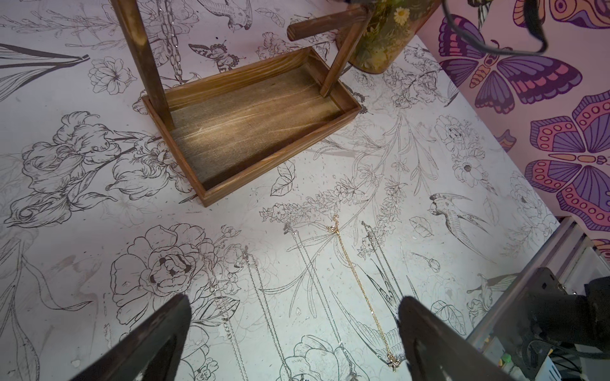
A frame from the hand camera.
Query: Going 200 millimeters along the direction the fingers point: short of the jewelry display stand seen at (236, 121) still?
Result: Yes
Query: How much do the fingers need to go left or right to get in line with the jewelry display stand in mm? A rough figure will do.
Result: left by 93
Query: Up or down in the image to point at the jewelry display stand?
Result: up
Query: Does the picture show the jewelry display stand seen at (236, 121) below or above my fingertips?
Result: Above
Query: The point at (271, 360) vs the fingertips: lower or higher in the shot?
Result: Lower
